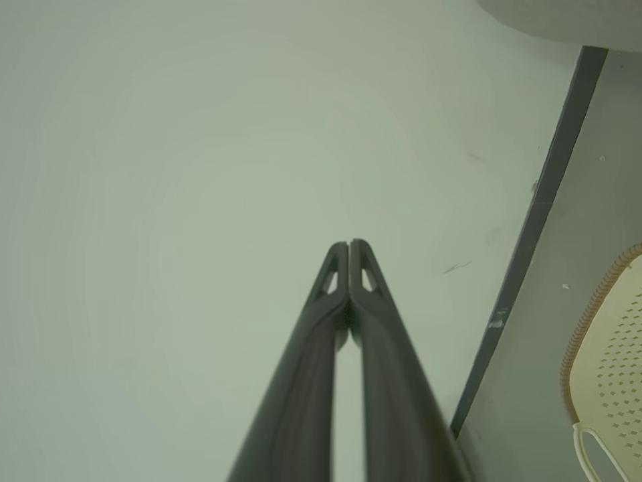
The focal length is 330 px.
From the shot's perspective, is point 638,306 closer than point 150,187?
Yes

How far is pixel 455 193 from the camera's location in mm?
581

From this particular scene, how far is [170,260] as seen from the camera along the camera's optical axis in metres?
0.617

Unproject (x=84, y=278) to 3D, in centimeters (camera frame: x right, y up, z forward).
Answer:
(-43.2, -6.9, 61.6)

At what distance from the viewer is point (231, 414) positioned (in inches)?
36.80

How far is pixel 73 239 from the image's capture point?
56.7 cm

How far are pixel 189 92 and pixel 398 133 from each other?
30.7 centimetres

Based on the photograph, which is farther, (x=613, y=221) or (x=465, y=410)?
(x=465, y=410)

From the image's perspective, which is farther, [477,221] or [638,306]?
[477,221]

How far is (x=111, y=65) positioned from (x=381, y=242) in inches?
19.44

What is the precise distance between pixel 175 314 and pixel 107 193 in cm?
28.7

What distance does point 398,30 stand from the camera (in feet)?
1.408

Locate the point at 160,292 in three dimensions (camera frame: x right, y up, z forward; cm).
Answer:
(-31.3, -10.2, 66.0)

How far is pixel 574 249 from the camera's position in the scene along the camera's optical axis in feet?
1.826

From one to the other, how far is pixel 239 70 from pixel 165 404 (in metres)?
0.843

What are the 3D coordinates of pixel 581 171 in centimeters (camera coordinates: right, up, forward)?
(43.0, 11.4, 52.5)

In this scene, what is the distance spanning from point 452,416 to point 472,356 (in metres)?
0.326

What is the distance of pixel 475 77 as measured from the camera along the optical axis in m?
0.469

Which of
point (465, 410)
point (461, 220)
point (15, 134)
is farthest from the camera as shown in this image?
point (465, 410)

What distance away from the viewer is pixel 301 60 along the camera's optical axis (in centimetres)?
44.4

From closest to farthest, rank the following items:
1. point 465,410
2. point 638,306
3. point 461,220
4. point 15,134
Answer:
point 638,306
point 15,134
point 461,220
point 465,410

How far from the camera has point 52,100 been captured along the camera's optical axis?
0.439 meters

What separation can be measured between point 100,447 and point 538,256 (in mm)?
1289
